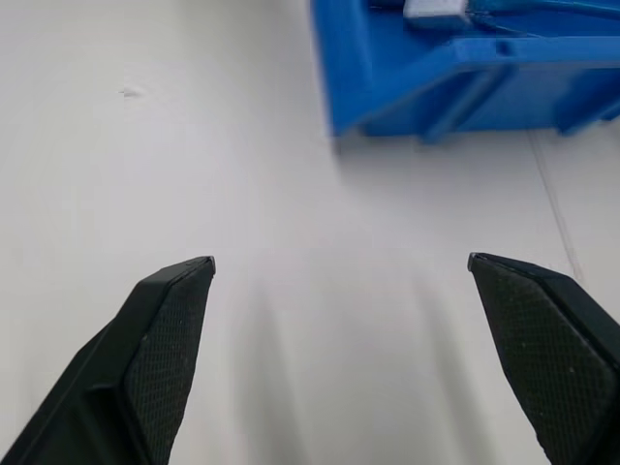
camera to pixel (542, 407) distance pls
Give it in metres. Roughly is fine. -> Around 0.07 m.
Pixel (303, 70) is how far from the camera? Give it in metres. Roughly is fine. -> I'd estimate 0.21 m.
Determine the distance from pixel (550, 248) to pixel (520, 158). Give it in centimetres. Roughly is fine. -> That's roughly 5 cm.
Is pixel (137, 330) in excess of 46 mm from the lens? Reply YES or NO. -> YES.
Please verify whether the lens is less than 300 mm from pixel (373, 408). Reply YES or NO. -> YES.
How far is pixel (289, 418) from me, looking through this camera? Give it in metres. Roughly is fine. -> Roughly 0.15 m from the viewpoint.
